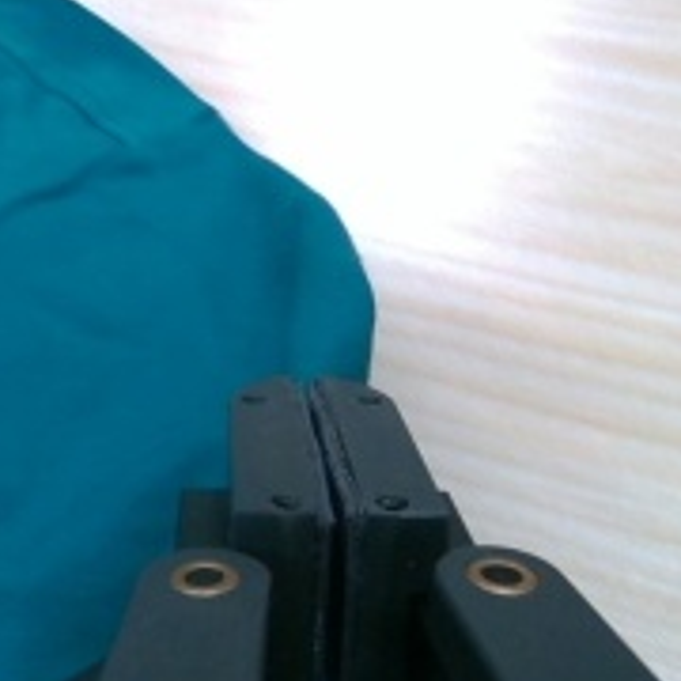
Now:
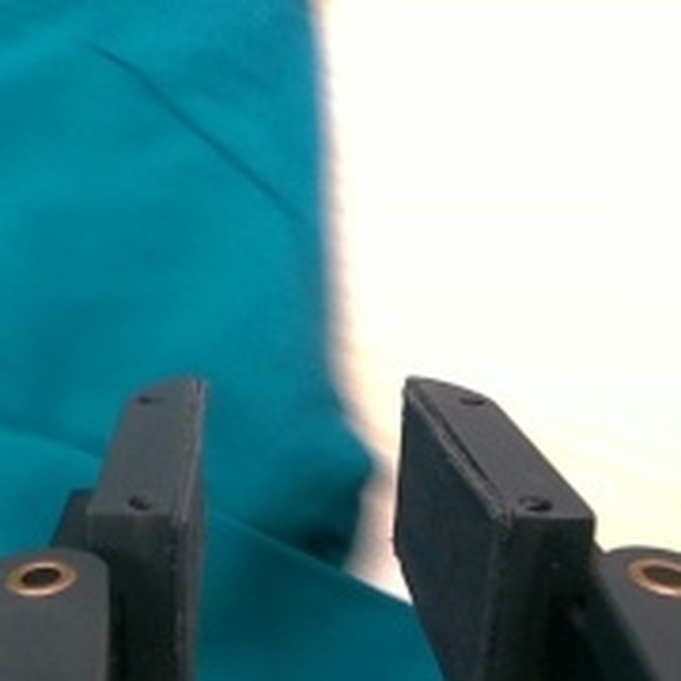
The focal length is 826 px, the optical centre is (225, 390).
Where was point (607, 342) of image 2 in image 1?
hidden
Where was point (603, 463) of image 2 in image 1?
hidden
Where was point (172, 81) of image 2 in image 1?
out of view
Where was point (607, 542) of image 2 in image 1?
hidden
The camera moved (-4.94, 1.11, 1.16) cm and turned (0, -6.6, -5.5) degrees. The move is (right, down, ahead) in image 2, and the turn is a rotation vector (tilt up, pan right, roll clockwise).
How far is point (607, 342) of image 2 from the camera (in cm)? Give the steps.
In image 1: hidden, so can't triangulate
Estimated depth: about 18.4 cm
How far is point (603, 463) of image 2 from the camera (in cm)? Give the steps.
In image 1: hidden, so can't triangulate
Estimated depth: about 16.8 cm
